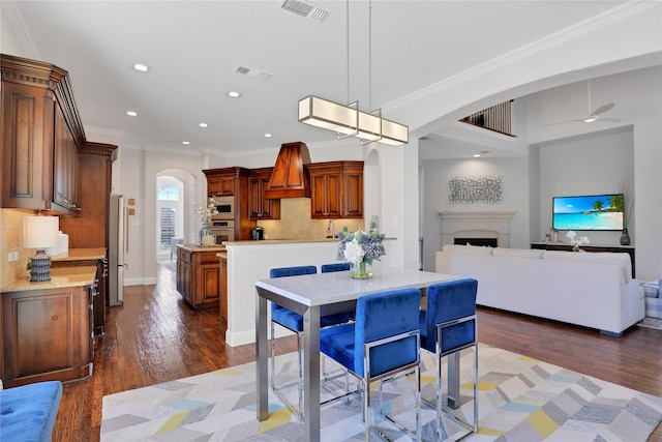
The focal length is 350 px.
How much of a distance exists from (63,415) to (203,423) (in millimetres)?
1002

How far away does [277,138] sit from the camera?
7.18m

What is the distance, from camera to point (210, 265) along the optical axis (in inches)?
213

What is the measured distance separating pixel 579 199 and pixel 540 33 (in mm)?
6041

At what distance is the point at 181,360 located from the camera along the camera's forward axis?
343 centimetres

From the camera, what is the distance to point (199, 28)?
3109 mm

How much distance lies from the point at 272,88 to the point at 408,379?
3.70 meters

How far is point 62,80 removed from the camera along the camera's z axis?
2.77 metres

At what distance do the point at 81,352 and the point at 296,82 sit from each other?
356 centimetres

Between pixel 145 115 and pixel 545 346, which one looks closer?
pixel 545 346

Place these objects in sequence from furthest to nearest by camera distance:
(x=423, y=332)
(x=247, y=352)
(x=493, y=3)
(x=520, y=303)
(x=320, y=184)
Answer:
(x=320, y=184) > (x=520, y=303) > (x=247, y=352) > (x=493, y=3) > (x=423, y=332)

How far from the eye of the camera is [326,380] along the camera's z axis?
2.90m

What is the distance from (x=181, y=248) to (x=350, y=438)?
4.67 m

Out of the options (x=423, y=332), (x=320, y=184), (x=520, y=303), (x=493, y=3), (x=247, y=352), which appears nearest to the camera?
(x=423, y=332)

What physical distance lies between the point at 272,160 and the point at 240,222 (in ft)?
5.35

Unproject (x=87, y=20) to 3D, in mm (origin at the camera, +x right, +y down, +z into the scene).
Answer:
(-2036, -1677, 2941)

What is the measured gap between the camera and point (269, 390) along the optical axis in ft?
9.36

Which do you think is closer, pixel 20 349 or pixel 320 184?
pixel 20 349

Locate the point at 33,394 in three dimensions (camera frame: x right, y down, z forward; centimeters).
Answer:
(-130, 76, 154)

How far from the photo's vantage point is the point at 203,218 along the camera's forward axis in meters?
6.67

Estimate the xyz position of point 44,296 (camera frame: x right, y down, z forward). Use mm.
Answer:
(-2291, 605, 2818)

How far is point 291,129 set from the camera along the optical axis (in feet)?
21.5

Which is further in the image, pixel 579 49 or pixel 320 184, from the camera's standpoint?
pixel 320 184
